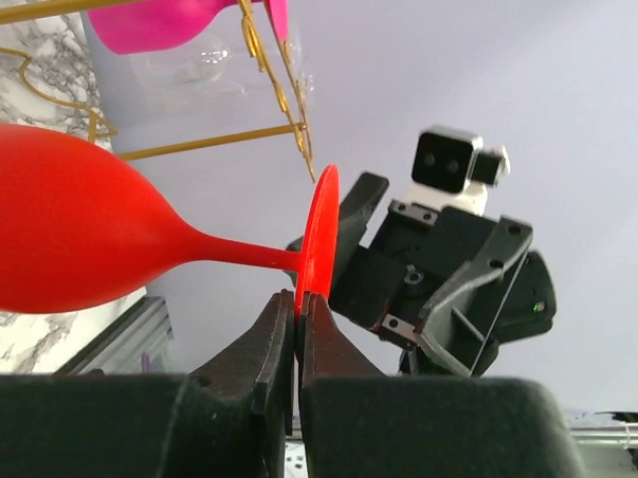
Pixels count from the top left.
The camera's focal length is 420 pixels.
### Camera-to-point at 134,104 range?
about 68.4 centimetres

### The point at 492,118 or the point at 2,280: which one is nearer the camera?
the point at 2,280

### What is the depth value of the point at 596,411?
about 75.7 centimetres

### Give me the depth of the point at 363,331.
about 77.0 centimetres

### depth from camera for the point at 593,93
about 58.9 centimetres

